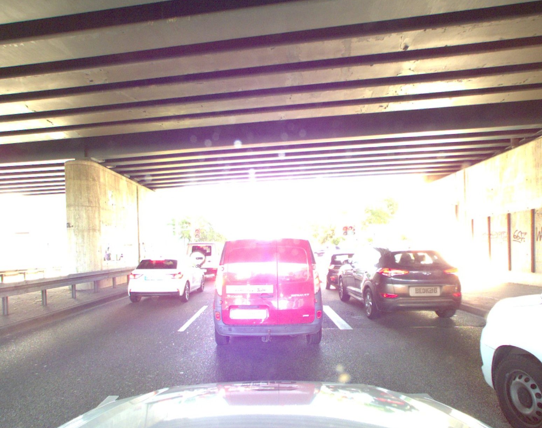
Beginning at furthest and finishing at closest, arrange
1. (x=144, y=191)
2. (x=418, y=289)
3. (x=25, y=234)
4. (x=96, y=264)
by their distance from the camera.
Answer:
1. (x=25, y=234)
2. (x=144, y=191)
3. (x=96, y=264)
4. (x=418, y=289)

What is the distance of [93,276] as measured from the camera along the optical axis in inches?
418

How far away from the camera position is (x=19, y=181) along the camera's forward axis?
1704 centimetres

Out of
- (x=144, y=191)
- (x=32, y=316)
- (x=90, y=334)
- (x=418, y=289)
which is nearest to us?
(x=90, y=334)

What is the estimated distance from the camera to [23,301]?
9319mm

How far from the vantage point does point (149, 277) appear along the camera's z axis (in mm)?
9682

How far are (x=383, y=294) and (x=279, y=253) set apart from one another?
9.71 feet

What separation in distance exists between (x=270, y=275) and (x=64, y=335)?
417cm

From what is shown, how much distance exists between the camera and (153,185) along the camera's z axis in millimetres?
19081

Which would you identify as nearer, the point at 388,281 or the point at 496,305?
the point at 496,305

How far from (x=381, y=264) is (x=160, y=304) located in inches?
249

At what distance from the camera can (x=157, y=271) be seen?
9.74 meters

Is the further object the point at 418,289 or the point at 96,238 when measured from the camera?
the point at 96,238

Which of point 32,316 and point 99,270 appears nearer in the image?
point 32,316

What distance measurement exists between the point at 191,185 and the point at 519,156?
15366 mm

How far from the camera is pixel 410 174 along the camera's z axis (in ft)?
60.5

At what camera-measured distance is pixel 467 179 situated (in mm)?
14896

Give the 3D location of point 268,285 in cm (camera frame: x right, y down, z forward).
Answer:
(-6, 109, 513)

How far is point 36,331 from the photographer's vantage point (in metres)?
6.41

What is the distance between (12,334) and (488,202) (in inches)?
600

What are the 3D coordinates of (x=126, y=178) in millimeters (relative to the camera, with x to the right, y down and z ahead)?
(-6645, -1557, 15619)

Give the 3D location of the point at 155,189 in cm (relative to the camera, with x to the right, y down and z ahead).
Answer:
(-687, -134, 2025)

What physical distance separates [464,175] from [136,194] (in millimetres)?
15026
